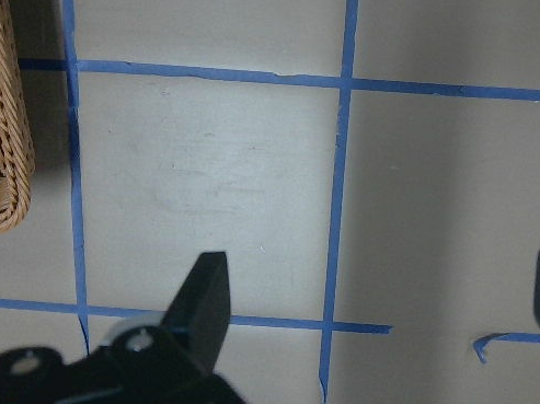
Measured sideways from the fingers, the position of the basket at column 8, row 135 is 28.2cm left.
